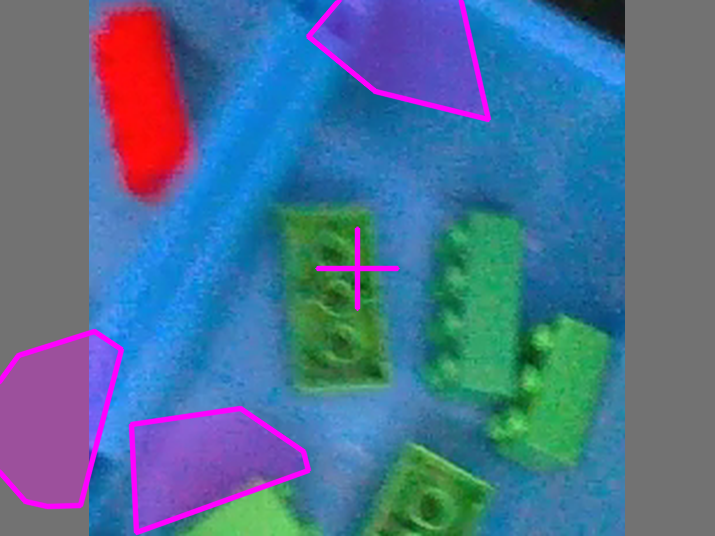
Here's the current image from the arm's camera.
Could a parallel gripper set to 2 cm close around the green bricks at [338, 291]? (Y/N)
N.
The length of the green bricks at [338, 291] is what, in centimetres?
It's 6.6 cm long.
